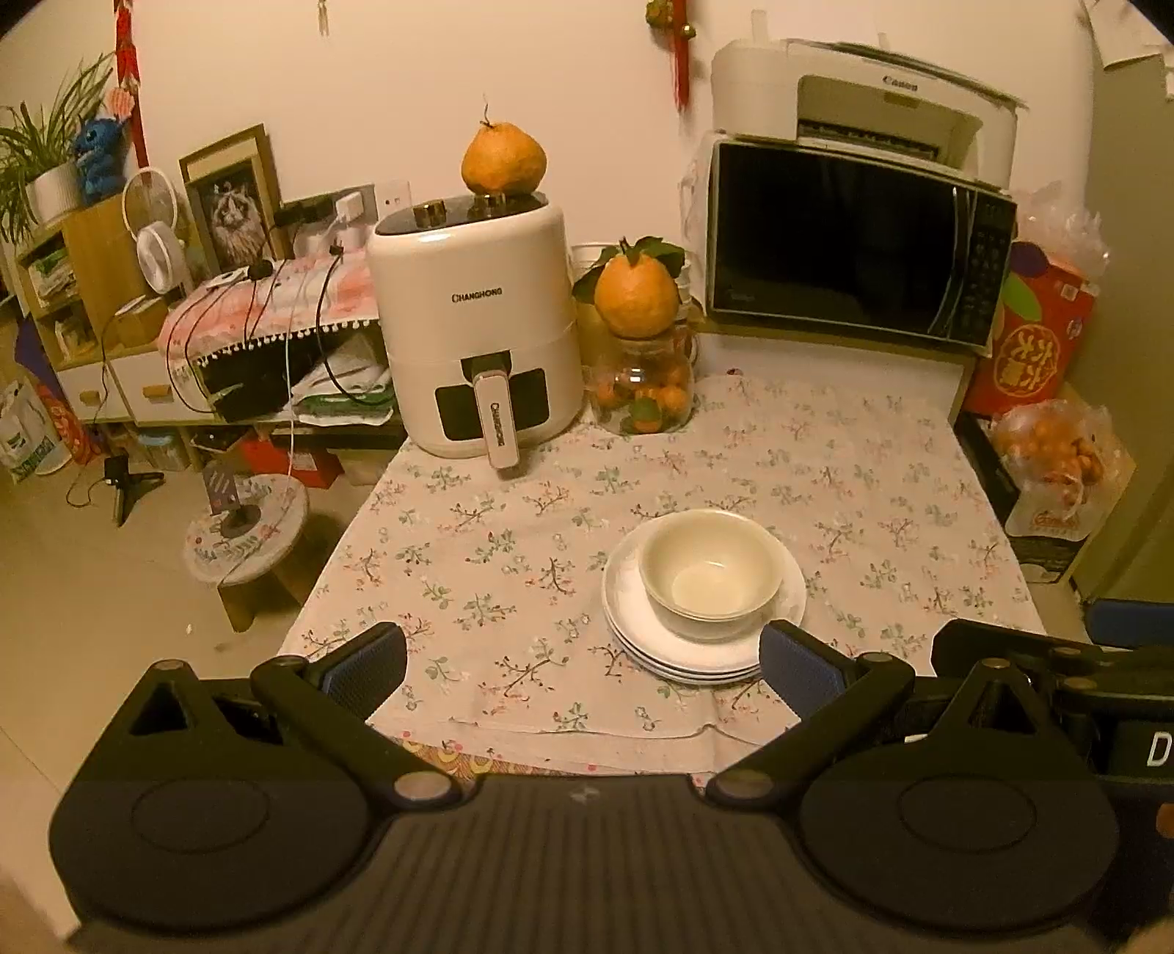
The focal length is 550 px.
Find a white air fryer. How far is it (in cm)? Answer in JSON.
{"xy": [470, 273], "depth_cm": 52.3}
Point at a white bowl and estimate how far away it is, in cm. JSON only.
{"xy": [706, 564], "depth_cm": 47.1}
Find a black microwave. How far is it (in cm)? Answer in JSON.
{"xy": [841, 243], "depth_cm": 60.6}
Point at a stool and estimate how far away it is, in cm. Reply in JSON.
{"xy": [234, 564], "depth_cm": 75.6}
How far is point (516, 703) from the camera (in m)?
0.43
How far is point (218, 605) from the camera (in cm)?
90.4
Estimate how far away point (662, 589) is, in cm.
44.9
